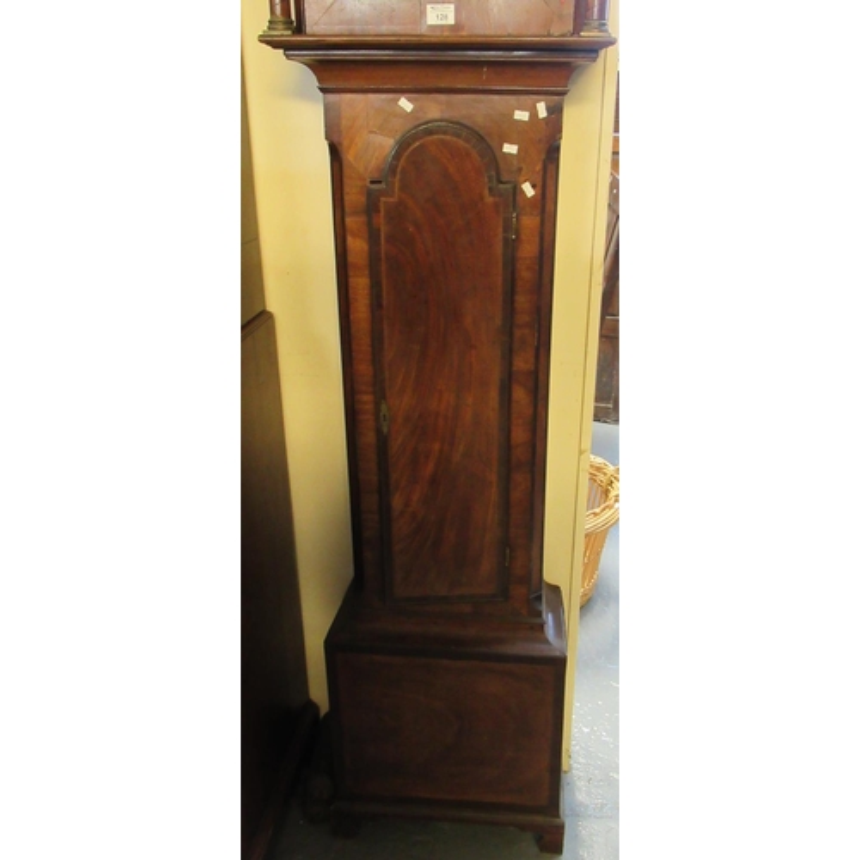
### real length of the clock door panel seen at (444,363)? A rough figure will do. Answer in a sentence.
A ruler laid along the clock door panel seen at (444,363) would read about 1.0 metres.

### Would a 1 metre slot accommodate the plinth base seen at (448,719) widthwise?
yes

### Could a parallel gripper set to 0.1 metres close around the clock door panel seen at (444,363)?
no

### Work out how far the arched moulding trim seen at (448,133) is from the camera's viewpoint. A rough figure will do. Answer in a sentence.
The distance between the lens and the arched moulding trim seen at (448,133) is 2.2 metres.

